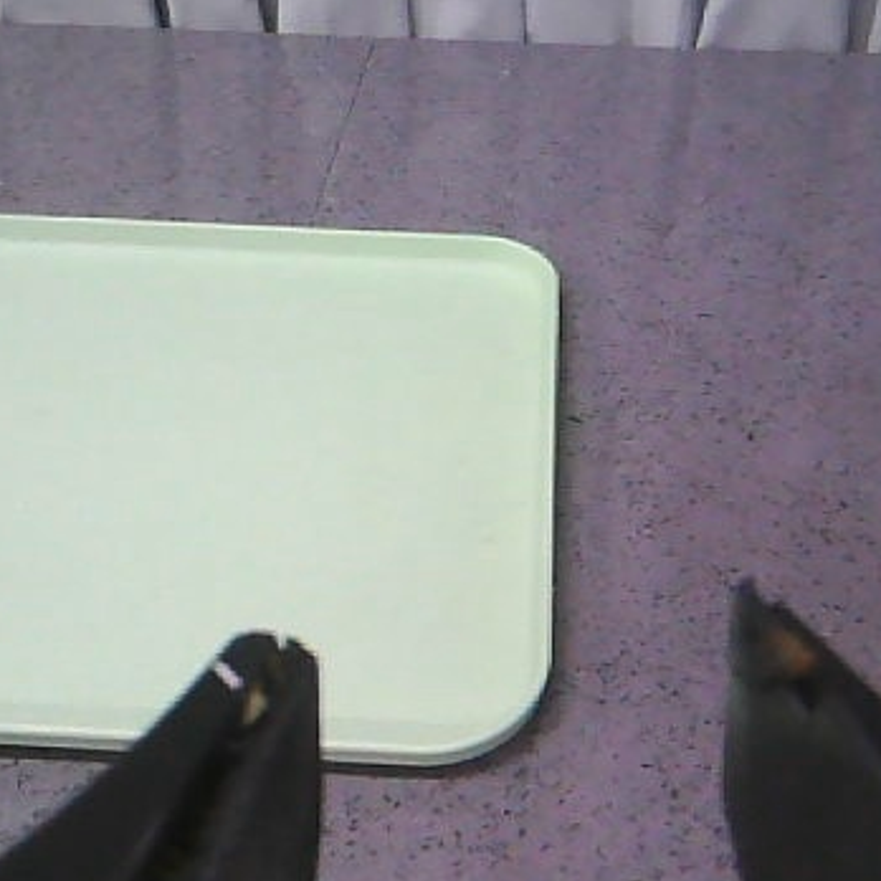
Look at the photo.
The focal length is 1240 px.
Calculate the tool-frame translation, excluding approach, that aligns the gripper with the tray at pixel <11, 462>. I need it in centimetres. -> 17.0 centimetres left and 10.9 centimetres down
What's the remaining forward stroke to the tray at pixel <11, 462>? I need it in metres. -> about 0.293 metres
